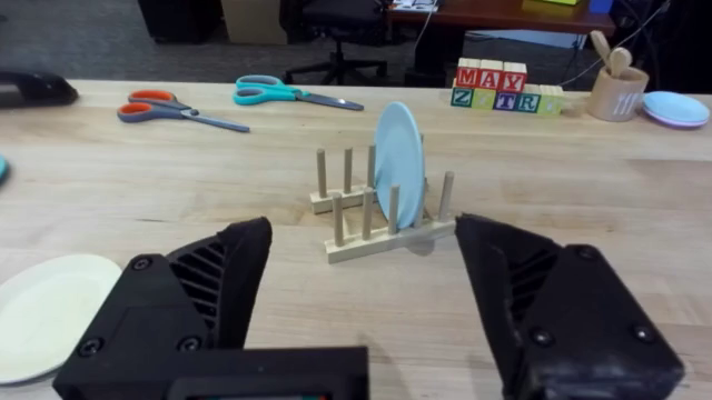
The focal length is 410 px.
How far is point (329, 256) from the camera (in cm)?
36.1
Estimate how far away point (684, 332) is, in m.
0.313
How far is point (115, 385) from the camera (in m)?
0.096
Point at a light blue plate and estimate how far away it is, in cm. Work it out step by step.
Location: (398, 145)
Opposite edges: (398, 102), (398, 227)
Size in pixels = 227 - 102 = 125 px
True size ~ 11.0 cm
Depth = focal length * true size / size in pixels = 410 * 11.0 / 125 = 36.1 cm
